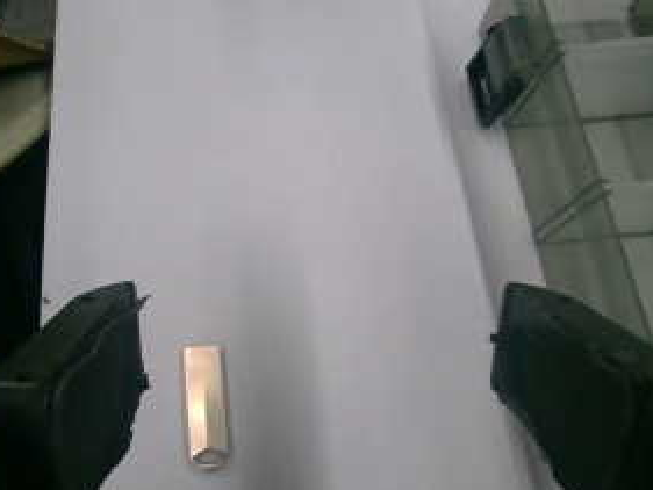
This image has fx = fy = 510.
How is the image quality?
Dim, slightly soft and grainy
What is the longest dimension of the stick at pixel column 205, row 407? Reply in plain English.
End to end, the stick at pixel column 205, row 407 spans about 3.9 centimeters.
Quick check: width of the stick at pixel column 205, row 407? Reply in plain English.
In reality, the stick at pixel column 205, row 407 is 1.3 centimeters wide.
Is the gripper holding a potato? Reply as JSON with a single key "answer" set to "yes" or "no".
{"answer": "no"}
Depth to the stick at pixel column 205, row 407, please. Reply in plain English.
In this image, the depth of the stick at pixel column 205, row 407 is roughly 16.2 centimeters.
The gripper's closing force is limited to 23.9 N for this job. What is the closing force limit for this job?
The closing force is limited to 23.9 N.
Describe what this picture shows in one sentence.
Two dark gripper fingers reach over a pale, flat surface with a small gold-coloured metallic stick on it, and a clear compartmented container sits at the upper right.
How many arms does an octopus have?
An octopus has eight arms.
